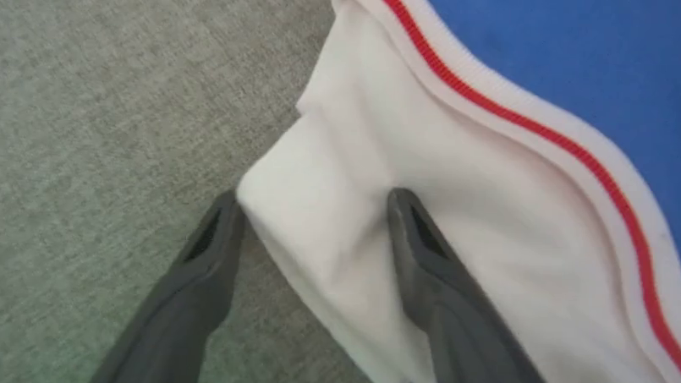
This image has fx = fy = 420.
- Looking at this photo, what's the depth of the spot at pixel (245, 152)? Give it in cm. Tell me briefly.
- It's roughly 10cm from the lens.
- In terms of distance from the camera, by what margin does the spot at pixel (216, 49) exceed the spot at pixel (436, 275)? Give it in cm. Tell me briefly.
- Close to 3cm.
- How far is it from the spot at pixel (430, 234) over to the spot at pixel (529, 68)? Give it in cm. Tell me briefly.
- Roughly 5cm.
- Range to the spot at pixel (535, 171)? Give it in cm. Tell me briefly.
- Close to 10cm.
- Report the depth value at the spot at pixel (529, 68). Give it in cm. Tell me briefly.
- 11cm from the camera.
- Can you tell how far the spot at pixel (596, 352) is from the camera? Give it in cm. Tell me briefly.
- 10cm, roughly.
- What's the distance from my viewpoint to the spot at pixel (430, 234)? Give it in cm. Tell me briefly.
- Approximately 9cm.
